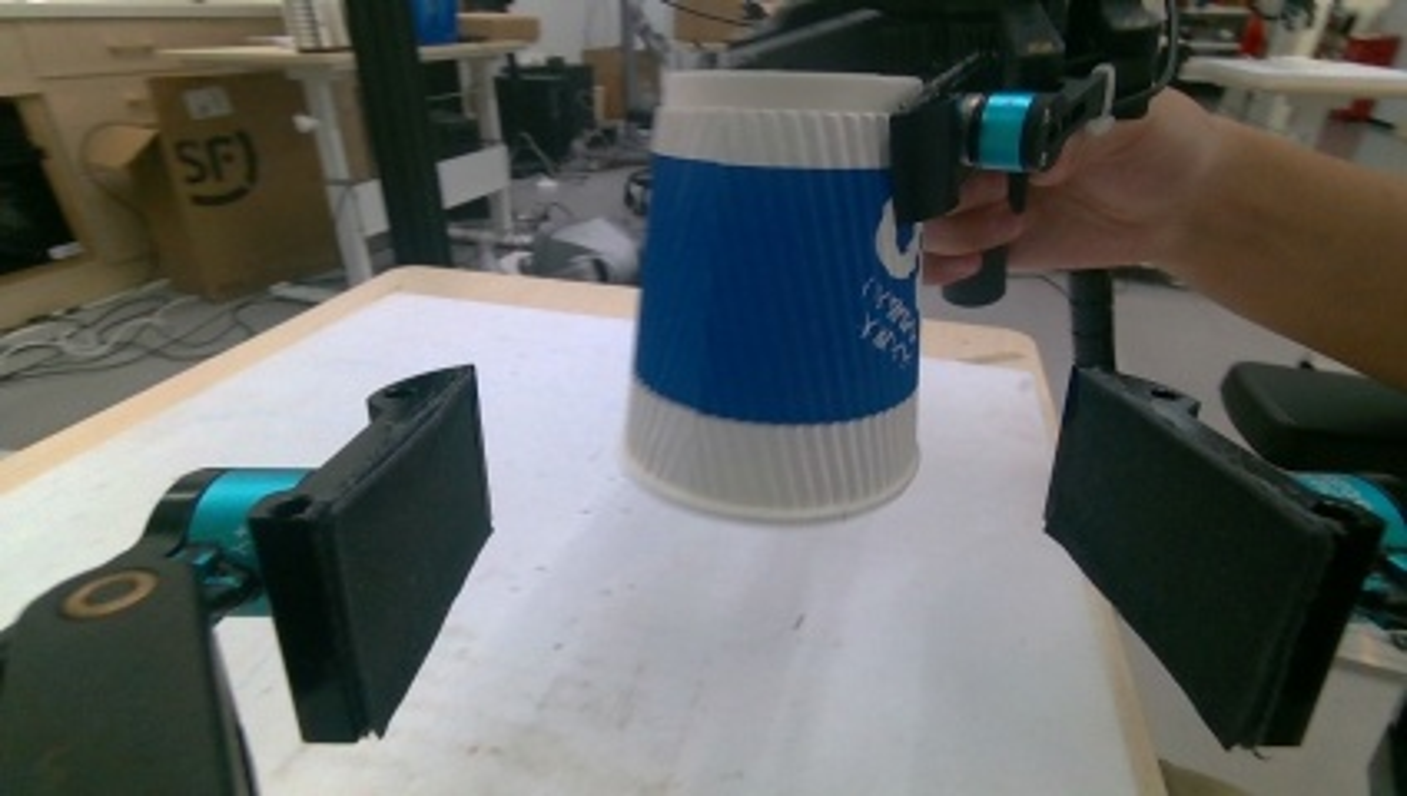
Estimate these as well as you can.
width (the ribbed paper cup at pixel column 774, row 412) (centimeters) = 5.8
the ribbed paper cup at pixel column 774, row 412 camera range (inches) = 5.8
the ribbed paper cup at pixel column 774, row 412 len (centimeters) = 8.8
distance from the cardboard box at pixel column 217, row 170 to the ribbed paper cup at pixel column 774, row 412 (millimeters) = 2588
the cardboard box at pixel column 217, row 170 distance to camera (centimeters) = 215.5
